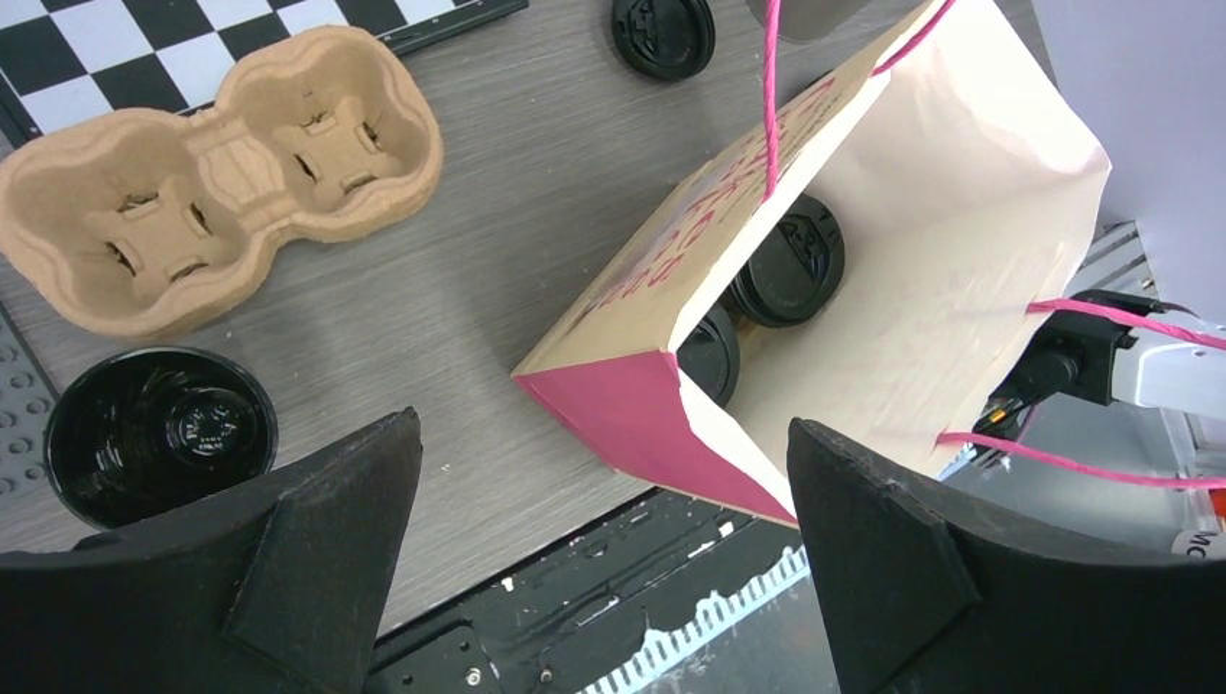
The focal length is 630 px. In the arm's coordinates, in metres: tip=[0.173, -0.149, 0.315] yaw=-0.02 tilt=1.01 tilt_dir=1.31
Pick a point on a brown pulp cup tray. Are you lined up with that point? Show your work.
Brown pulp cup tray: at (155, 201)
Going straight down, the gripper lands at: (447, 414)
Offset right in the picture ≈ -0.167 m
Offset up in the picture ≈ 0.119 m
Picture right, in the arm's axes = (cos(yaw), sin(yaw)) = (cos(-0.02), sin(-0.02)) = (1.000, -0.020)
Picture up, in the arm's axes = (-sin(yaw), cos(yaw)) = (0.020, 1.000)
Move = offset right × picture right + offset up × picture up = -0.167 × (1.000, -0.020) + 0.119 × (0.020, 1.000) = (-0.165, 0.122) m
Goal = tip + move = (0.173, -0.149) + (-0.165, 0.122) = (0.008, -0.027) m
Length of the move = √((-0.165)² + 0.122²) = 0.205 m
Lined up (within 0.02 m)? 0.205 ≥ 0.02, so no
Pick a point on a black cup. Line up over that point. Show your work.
Black cup: at (159, 437)
Going straight down, the gripper lands at: (447, 414)
Offset right in the picture ≈ -0.159 m
Offset up in the picture ≈ -0.012 m
Picture right, in the arm's axes = (cos(yaw), sin(yaw)) = (cos(-0.02), sin(-0.02)) = (1.000, -0.020)
Picture up, in the arm's axes = (-sin(yaw), cos(yaw)) = (0.020, 1.000)
Move = offset right × picture right + offset up × picture up = -0.159 × (1.000, -0.020) + (-0.012) × (0.020, 1.000) = (-0.159, -0.009) m
Goal = tip + move = (0.173, -0.149) + (-0.159, -0.009) = (0.014, -0.158) m
Length of the move = √((-0.159)² + (-0.009)²) = 0.159 m
Lined up to begin with (within 0.02 m)? 0.159 ≥ 0.02, so no
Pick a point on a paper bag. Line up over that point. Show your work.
Paper bag: at (939, 145)
Going straight down, the gripper lands at: (447, 414)
Offset right in the picture ≈ 0.212 m
Offset up in the picture ≈ 0.138 m
Picture right, in the arm's axes = (cos(yaw), sin(yaw)) = (cos(-0.02), sin(-0.02)) = (1.000, -0.020)
Picture up, in the arm's axes = (-sin(yaw), cos(yaw)) = (0.020, 1.000)
Move = offset right × picture right + offset up × picture up = 0.212 × (1.000, -0.020) + 0.138 × (0.020, 1.000) = (0.215, 0.134) m
Goal = tip + move = (0.173, -0.149) + (0.215, 0.134) = (0.388, -0.015) m
Length of the move = √(0.215² + 0.134²) = 0.253 m
Lined up to begin with (within 0.02 m)? 0.253 ≥ 0.02, so no
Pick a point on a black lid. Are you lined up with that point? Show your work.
Black lid: at (661, 28)
Going straight down, the gripper lands at: (447, 414)
Offset right in the picture ≈ 0.155 m
Offset up in the picture ≈ 0.306 m
Picture right, in the arm's axes = (cos(yaw), sin(yaw)) = (cos(-0.02), sin(-0.02)) = (1.000, -0.020)
Picture up, in the arm's axes = (-sin(yaw), cos(yaw)) = (0.020, 1.000)
Move = offset right × picture right + offset up × picture up = 0.155 × (1.000, -0.020) + 0.306 × (0.020, 1.000) = (0.161, 0.303) m
Goal = tip + move = (0.173, -0.149) + (0.161, 0.303) = (0.334, 0.154) m
Length of the move = √(0.161² + 0.303²) = 0.343 m
Lined up (within 0.02 m)? 0.343 ≥ 0.02, so no
